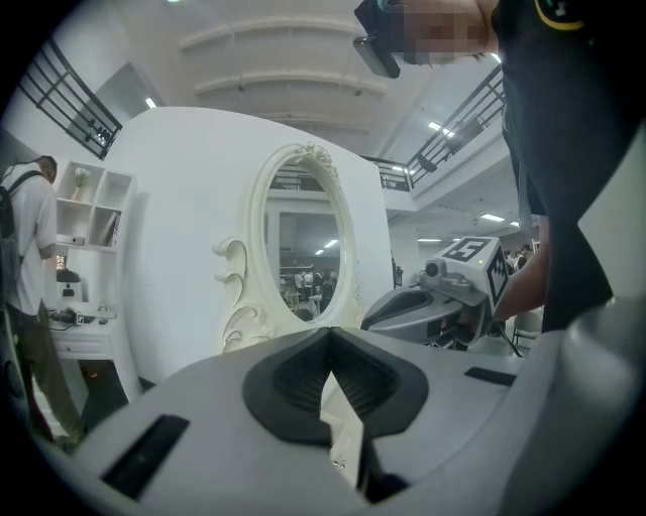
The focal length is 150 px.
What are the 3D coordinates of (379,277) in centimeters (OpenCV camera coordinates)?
(36.7, 14.5, 98.2)

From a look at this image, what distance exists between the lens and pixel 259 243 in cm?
31.4

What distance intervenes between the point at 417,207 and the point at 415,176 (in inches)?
37.18

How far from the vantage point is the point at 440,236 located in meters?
4.534

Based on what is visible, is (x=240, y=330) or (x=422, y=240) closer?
(x=240, y=330)

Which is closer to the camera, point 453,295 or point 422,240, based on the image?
point 453,295

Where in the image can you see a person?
[24, 272]

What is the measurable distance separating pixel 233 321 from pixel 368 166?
143.5cm

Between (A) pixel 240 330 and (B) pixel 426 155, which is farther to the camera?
(B) pixel 426 155

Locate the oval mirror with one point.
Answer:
(309,251)

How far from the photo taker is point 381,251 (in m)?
1.055

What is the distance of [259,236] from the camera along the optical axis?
0.316 meters

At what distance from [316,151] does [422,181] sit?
346.3 centimetres

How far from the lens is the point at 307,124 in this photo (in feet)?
12.770

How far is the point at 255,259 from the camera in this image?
303mm

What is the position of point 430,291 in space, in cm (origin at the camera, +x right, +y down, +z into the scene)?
(14.2, 4.8, 17.7)

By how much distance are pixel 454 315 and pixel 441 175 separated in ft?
11.425

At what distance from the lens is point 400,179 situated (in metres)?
3.366

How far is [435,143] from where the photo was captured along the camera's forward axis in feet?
8.171
